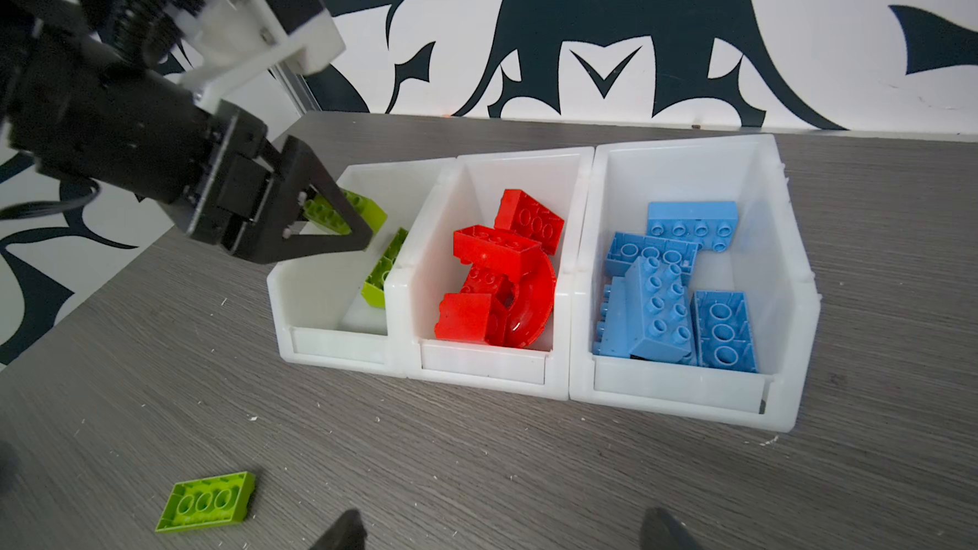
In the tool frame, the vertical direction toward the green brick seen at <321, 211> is up.
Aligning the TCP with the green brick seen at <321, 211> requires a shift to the left.
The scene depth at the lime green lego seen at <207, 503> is 27.5 cm.
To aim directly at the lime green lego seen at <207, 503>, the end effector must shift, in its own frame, down.
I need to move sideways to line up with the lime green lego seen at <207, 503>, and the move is 22.0 cm to the left.
